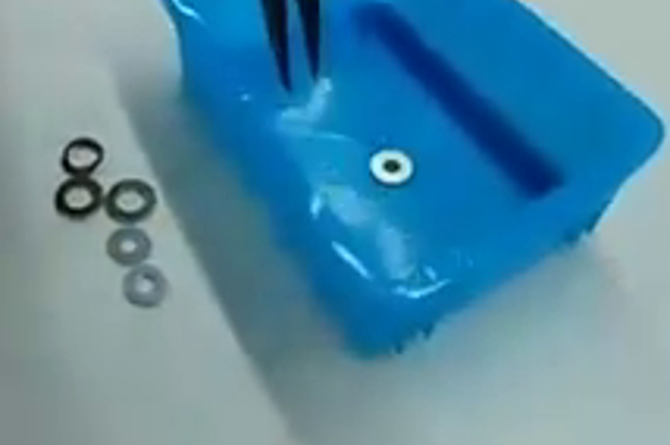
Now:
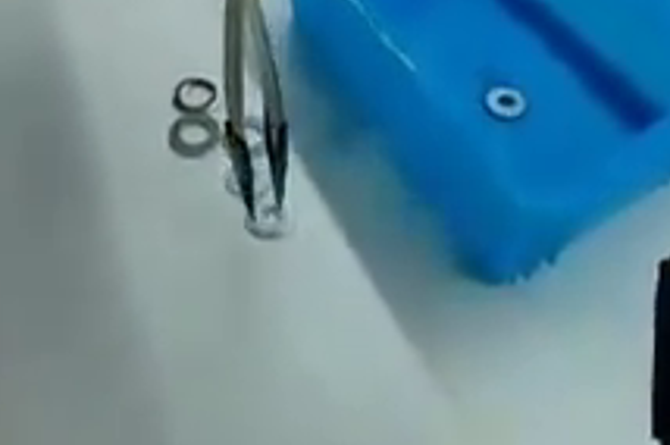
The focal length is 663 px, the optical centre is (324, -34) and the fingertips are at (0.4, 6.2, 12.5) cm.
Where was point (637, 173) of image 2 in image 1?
[524, 243]
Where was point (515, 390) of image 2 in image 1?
out of view
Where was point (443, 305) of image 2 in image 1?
[317, 376]
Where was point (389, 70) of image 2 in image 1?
[268, 135]
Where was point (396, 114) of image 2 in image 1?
[273, 181]
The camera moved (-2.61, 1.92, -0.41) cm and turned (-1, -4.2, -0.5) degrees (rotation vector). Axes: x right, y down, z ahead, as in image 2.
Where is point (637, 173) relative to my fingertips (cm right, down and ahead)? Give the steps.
In image 1: (524, 243)
Lens distortion: too large to triangulate
Estimated depth ≈ 16.2 cm
Right of the camera ≈ 8.6 cm
Down from the camera ≈ 5.7 cm
From the fingertips = (right, down, depth) - fingertips = (8.6, 5.7, 16.2) - (0.4, 6.2, 12.5) = (8.2, -0.5, 3.7) cm
Would closing now pinch that exact spot? no
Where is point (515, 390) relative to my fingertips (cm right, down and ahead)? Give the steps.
In image 1: out of view, so can't triangulate
Estimated depth ≈ 15.5 cm
Right of the camera ≈ 5.4 cm
Down from the camera ≈ 12.1 cm
From the fingertips = (right, down, depth) - fingertips = (5.4, 12.1, 15.5) - (0.4, 6.2, 12.5) = (5.0, 5.9, 3.0) cm
Would closing now pinch that exact spot? no
